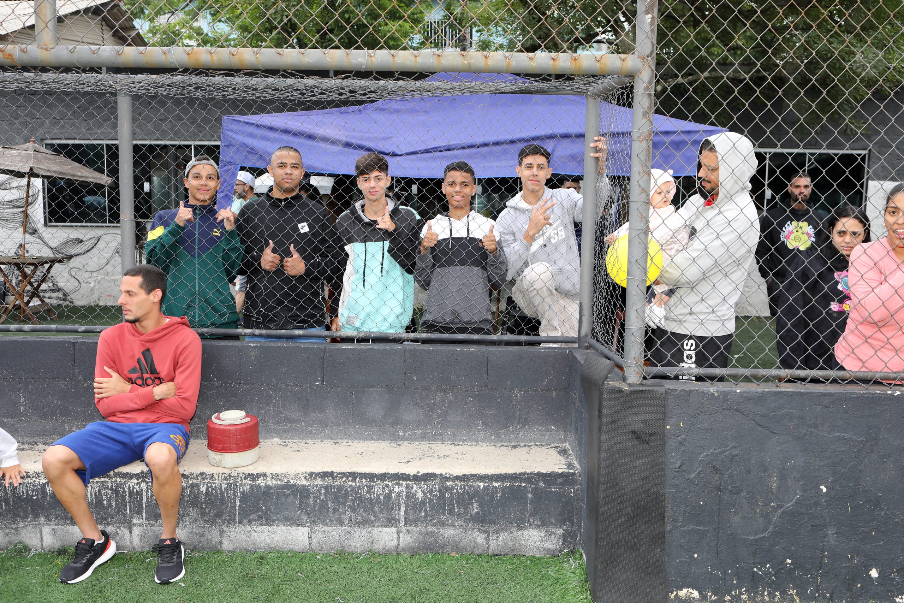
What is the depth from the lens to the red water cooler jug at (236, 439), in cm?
325.6
